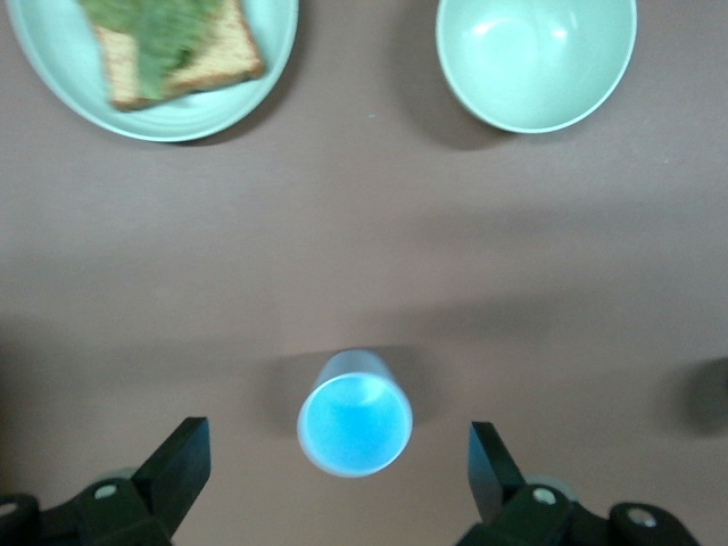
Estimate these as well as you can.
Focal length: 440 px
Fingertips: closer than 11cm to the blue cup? nope
